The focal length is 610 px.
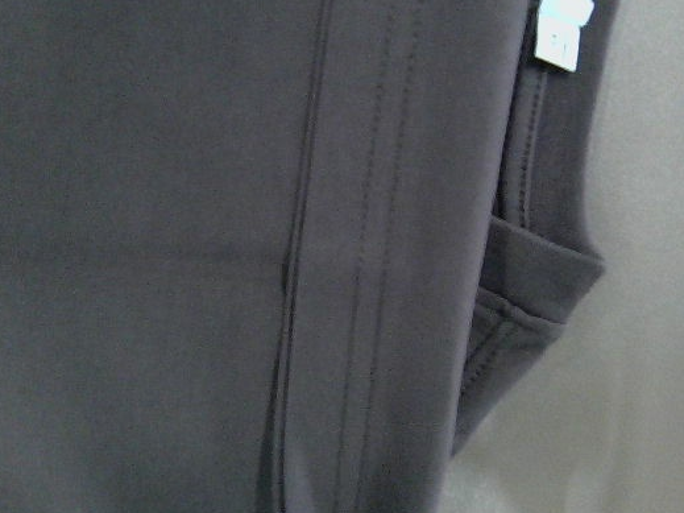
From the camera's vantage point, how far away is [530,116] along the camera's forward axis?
14.9cm

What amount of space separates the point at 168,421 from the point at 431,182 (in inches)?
3.42

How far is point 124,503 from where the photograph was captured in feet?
0.502

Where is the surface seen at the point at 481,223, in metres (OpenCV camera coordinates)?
(0.034, -0.008, 0.147)

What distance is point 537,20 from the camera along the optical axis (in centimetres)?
14.5

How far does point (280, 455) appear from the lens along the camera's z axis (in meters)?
0.153

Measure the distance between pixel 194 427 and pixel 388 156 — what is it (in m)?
0.082

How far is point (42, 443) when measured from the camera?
151 millimetres

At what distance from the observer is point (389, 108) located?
0.477ft

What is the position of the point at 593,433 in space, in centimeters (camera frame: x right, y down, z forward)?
(6.8, 4.8, 16.0)

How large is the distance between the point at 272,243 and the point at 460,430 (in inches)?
2.67

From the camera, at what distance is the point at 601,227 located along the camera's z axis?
0.509 feet

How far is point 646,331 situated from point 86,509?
0.150 metres

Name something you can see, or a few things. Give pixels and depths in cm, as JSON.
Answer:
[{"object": "white label", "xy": [566, 23], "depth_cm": 14.6}]

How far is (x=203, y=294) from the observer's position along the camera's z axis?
149 mm
